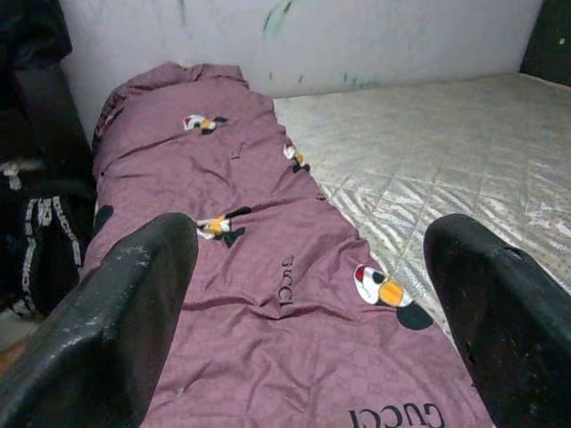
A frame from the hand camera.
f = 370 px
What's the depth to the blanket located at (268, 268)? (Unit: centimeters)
about 56.5 cm
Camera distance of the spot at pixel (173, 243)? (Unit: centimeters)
about 8.6 cm
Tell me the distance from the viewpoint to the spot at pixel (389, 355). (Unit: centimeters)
about 42.7 cm
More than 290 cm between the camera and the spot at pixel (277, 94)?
no
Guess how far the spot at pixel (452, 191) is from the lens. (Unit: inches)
about 31.6 in
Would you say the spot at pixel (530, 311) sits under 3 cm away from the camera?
no
